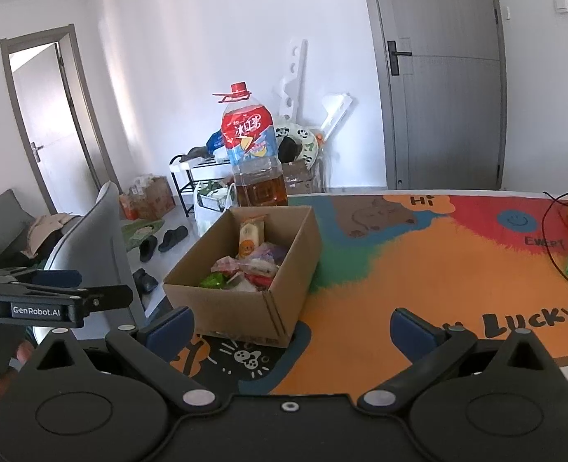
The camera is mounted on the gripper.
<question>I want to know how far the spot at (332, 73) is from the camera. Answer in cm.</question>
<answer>Its depth is about 182.7 centimetres.</answer>
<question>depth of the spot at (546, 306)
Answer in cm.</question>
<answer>31.5 centimetres from the camera.</answer>
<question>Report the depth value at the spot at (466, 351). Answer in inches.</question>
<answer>It's about 2.8 inches away.</answer>
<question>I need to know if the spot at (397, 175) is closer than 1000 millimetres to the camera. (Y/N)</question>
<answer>N</answer>
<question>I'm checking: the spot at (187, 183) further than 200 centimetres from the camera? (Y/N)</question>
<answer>Y</answer>
